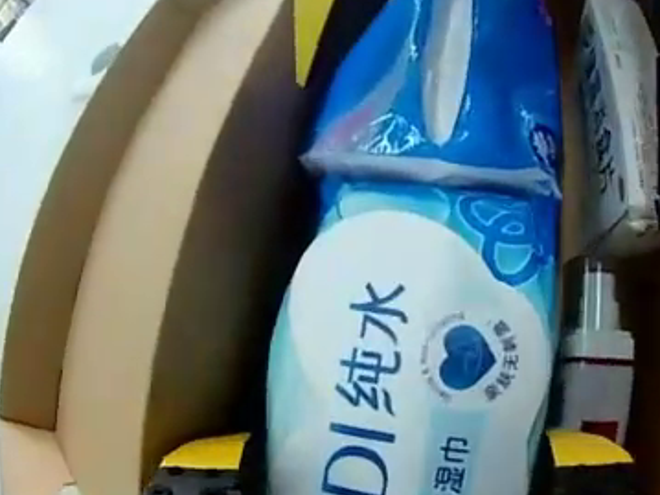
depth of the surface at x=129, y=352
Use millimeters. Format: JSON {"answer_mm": 98}
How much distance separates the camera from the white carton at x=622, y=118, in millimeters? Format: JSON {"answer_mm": 99}
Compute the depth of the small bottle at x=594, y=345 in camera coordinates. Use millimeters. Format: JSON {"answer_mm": 110}
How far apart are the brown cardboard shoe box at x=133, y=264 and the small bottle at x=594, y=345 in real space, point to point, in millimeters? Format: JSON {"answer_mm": 162}
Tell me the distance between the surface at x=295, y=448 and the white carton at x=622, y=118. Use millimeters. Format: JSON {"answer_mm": 147}
